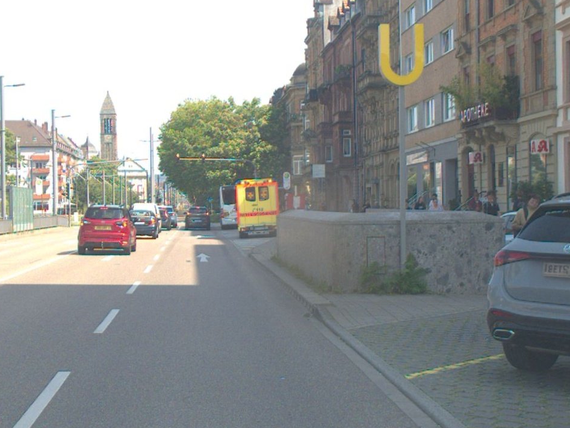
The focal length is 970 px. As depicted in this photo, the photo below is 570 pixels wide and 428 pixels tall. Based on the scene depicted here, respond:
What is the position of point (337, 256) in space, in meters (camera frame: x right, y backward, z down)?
(0.90, -17.05, 0.70)

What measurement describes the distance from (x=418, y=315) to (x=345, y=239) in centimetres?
338

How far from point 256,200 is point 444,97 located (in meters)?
12.7

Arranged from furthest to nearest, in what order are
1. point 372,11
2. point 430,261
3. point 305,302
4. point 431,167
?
point 372,11, point 431,167, point 430,261, point 305,302

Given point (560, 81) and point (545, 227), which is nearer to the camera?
point (545, 227)

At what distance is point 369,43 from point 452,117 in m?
20.2

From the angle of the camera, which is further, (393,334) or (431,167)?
(431,167)

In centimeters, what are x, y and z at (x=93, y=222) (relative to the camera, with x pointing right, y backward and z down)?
(-627, -3144, 25)

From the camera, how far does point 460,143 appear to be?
49.4 m

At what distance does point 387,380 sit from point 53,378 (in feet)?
9.84

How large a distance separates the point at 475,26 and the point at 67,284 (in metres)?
31.7

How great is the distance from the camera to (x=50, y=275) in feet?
73.1

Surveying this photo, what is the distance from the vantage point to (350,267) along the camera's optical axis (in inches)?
674

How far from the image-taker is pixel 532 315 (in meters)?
8.55

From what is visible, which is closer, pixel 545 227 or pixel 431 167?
pixel 545 227

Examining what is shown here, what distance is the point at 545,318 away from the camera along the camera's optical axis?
8.47 meters

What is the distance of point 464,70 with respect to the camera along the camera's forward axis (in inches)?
1918

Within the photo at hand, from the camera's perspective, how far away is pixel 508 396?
809cm

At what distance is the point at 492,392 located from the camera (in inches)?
324

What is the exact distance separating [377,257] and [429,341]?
5.82 meters

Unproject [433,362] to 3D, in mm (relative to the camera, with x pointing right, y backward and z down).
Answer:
(1470, -9876, 1409)

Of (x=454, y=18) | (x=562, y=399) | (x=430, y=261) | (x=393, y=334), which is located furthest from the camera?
(x=454, y=18)

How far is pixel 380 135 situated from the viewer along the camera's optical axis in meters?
69.3
